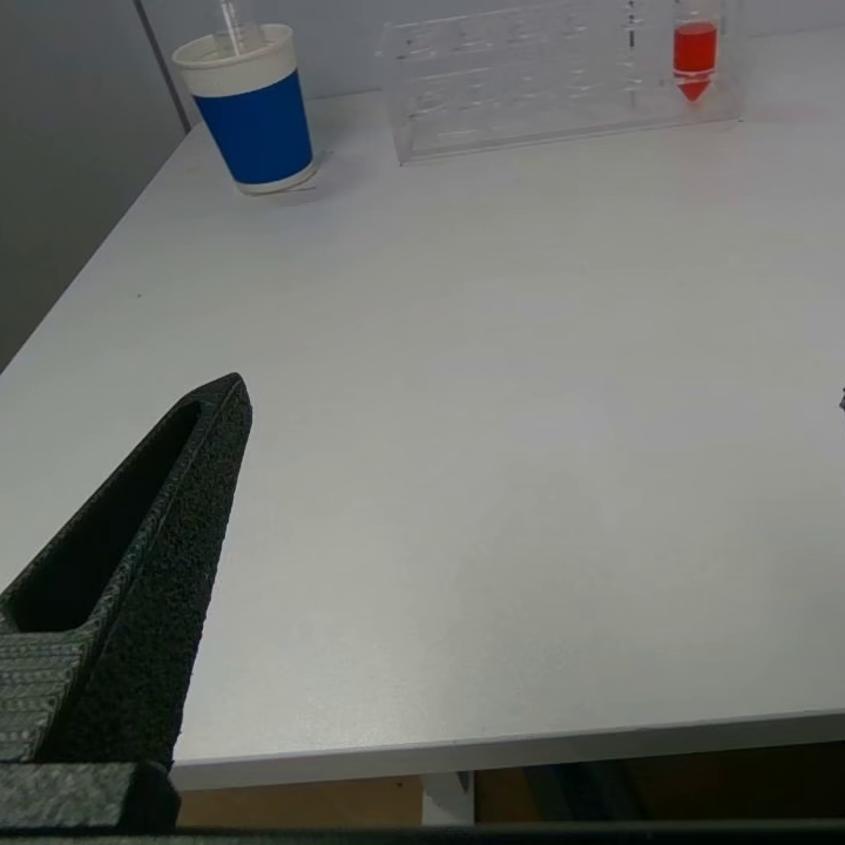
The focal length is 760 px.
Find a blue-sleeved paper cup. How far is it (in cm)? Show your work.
Location: (245, 86)
Edges: (235, 57), (262, 193)
Apparent size = sqrt((262 - 235)^2 + (193 - 57)^2) = 139 px
Real size ≈ 8.9 cm
Depth = focal length * real size / apparent size = 760 * 8.9 / 139 = 48.7 cm
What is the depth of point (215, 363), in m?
0.38
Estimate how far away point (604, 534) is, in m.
0.27
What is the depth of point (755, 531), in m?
0.26
